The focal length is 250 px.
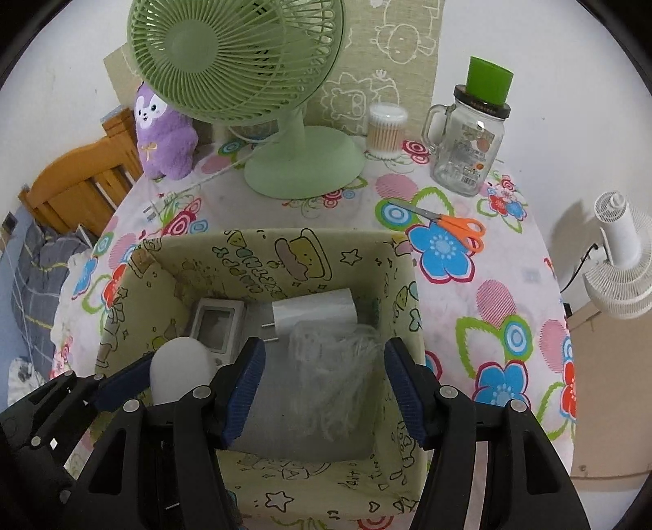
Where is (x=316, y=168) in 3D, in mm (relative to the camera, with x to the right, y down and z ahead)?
(-10, -144, 304)

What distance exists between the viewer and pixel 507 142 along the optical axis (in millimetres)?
322

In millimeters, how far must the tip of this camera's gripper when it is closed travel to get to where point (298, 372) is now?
55

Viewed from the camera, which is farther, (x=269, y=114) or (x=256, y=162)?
(x=256, y=162)

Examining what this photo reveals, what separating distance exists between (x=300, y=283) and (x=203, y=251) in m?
0.074

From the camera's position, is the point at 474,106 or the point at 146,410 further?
the point at 474,106

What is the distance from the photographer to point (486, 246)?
0.823ft

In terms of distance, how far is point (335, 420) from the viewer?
0.518 ft

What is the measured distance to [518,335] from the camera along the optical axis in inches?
7.70

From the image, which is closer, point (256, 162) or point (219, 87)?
point (219, 87)

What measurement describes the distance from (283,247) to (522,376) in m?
0.248

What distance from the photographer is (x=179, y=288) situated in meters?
0.194

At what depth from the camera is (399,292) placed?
5.18 inches

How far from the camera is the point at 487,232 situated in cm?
26.1

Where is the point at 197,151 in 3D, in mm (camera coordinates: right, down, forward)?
(-244, -245, 394)

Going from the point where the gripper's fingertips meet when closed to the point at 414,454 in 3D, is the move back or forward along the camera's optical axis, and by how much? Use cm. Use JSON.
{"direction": "back", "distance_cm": 4.4}

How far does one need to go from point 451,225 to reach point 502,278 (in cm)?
8.7

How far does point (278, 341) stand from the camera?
203 millimetres

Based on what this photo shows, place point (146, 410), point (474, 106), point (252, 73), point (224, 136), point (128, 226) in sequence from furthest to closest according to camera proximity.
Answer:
point (224, 136)
point (128, 226)
point (474, 106)
point (252, 73)
point (146, 410)

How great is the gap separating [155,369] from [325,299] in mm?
120

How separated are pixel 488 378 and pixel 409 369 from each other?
161 mm

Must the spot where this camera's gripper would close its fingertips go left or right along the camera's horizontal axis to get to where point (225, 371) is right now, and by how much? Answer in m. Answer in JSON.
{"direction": "left", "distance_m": 0.039}

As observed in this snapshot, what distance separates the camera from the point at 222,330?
191 millimetres

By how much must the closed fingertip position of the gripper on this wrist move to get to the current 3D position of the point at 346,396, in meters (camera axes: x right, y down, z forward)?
(0.014, 0.046, 0.032)

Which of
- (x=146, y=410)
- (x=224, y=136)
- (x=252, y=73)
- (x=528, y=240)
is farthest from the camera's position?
(x=224, y=136)

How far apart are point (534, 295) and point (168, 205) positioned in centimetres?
51.0

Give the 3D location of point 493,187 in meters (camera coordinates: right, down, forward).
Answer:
(0.263, -0.143, 0.306)
